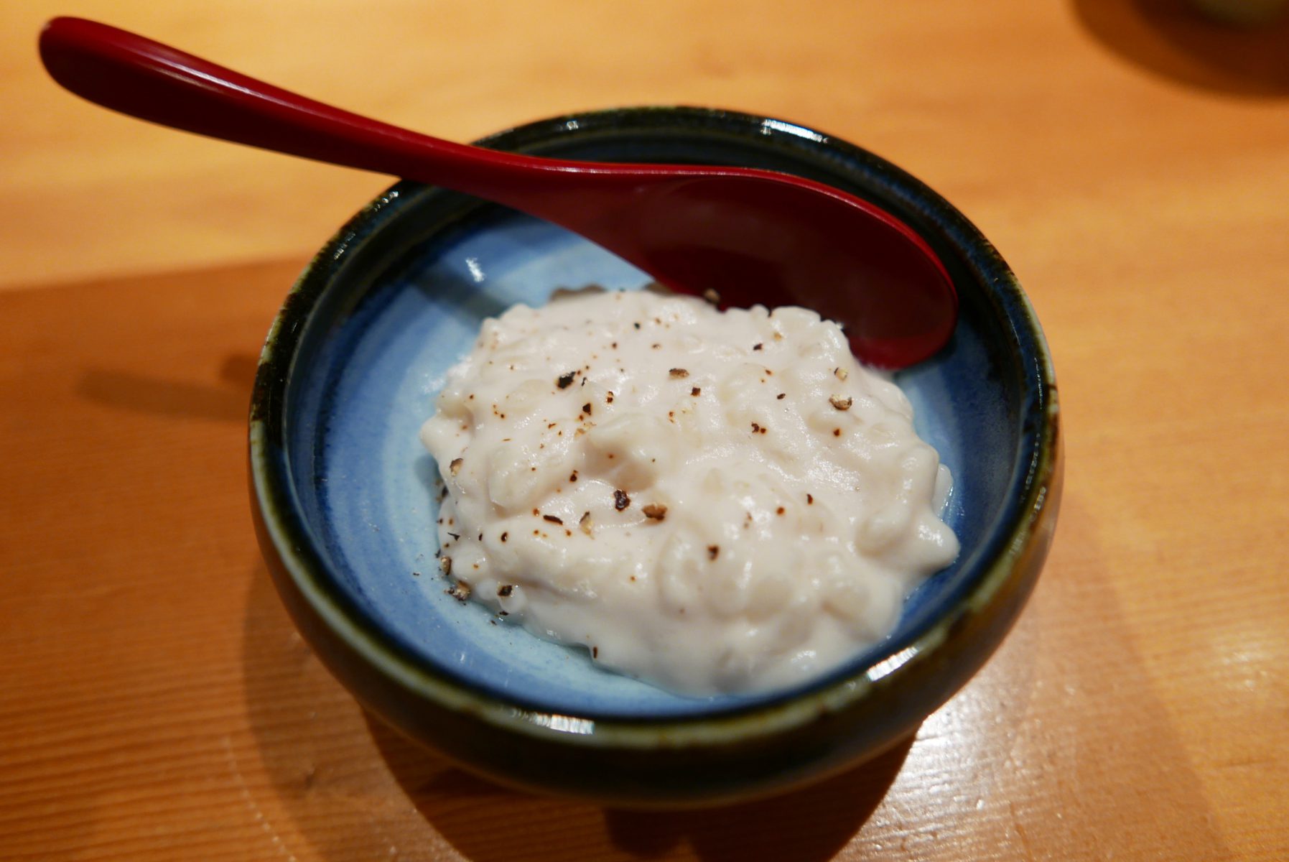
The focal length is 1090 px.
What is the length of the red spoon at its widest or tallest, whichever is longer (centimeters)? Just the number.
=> 15.7
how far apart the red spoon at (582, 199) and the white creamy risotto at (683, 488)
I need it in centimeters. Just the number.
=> 6.0
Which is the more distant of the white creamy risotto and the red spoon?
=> red spoon
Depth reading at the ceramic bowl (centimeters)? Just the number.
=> 14.6
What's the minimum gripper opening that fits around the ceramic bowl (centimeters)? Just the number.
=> 11.5
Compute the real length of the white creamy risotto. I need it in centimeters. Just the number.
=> 7.8
